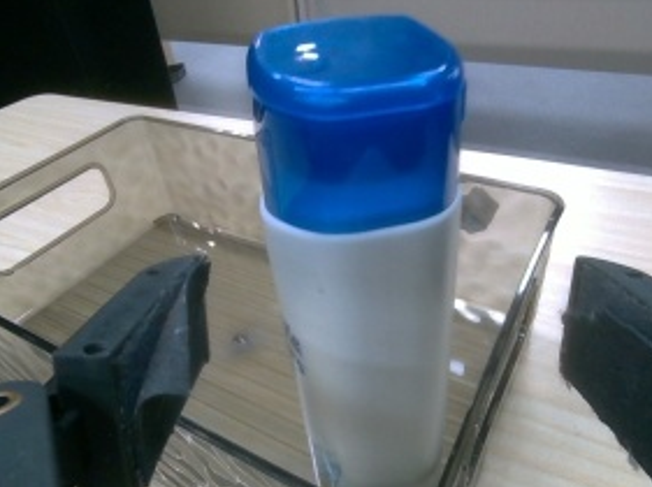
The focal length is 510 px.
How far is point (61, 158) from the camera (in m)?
0.283
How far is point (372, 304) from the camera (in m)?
0.082
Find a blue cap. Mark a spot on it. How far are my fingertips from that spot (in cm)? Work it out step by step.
Where the fingertips would meet: pixel (377, 279), depth ≈ 11.2 cm
Blue cap: pixel (358, 82), depth ≈ 6.7 cm
Forward = object depth - fingertip depth = 6.7 - 11.2 = -4.5 cm
Right of the fingertips ≈ -0.6 cm
Down from the fingertips ≈ -2.9 cm
Straight-line distance = sqrt(forward^2 + right^2 + down^2) = sqrt((-4.5)^2 + (-0.6)^2 + (-2.9)^2) = 5.4 cm
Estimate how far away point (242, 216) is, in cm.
32.8
